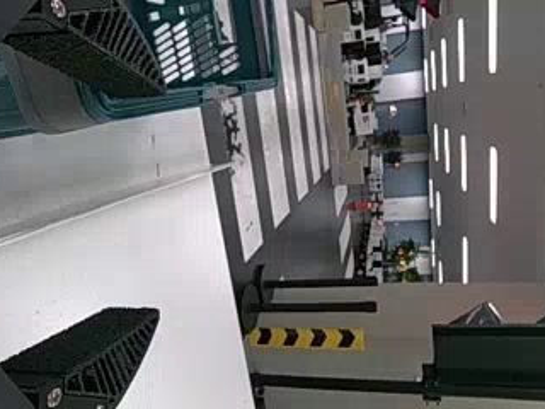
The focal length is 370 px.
nearer to lens (the point at <321, 360> / the point at <399, 140>): point at <321, 360>
the point at <498, 150> depth from viewpoint (m): 5.43
depth of the point at <77, 208> (m): 0.33
depth reading for the point at <382, 264> (m): 9.46
distance between the point at <77, 208> and the point at <382, 264> (m): 9.75
the point at <349, 314> depth (from camera) (m): 2.63
the point at <399, 140> / the point at <349, 314> distance (m): 9.89
distance from camera to the point at <414, 343> (m): 2.24
